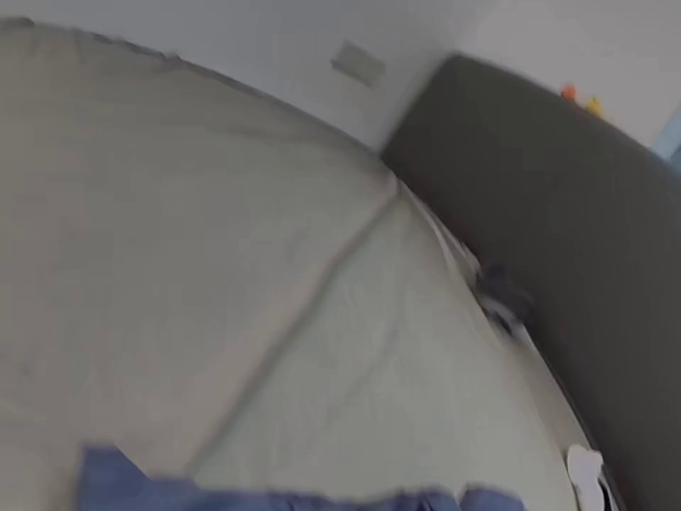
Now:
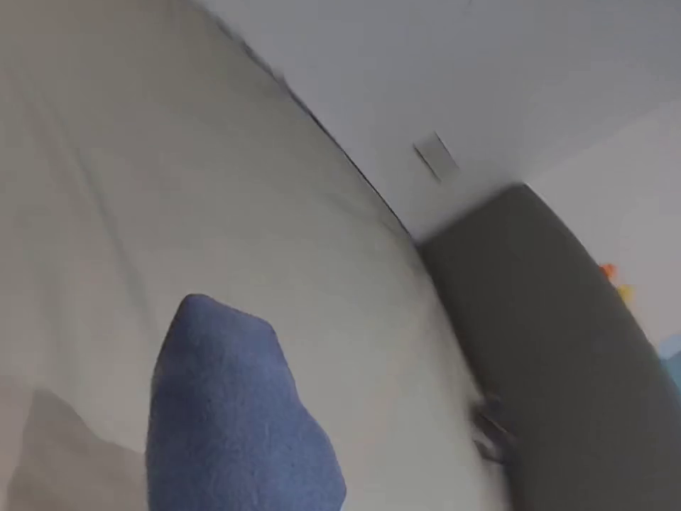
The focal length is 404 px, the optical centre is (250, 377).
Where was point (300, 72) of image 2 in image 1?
[188, 36]
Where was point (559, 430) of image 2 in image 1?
[583, 273]
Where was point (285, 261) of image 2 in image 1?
[158, 180]
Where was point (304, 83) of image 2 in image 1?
[196, 44]
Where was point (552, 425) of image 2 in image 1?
[574, 271]
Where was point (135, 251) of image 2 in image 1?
out of view
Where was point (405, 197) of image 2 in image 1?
[345, 111]
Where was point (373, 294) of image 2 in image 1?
[303, 192]
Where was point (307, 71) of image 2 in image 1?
[194, 32]
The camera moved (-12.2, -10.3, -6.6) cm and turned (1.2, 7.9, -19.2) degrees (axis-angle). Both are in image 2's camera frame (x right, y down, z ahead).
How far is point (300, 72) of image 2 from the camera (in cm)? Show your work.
In image 1: (188, 36)
Lens distortion: too large to triangulate
Depth by eye: about 101.2 cm
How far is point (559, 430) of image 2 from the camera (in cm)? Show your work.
In image 1: (583, 273)
Lens distortion: too large to triangulate
Depth by eye: about 76.4 cm
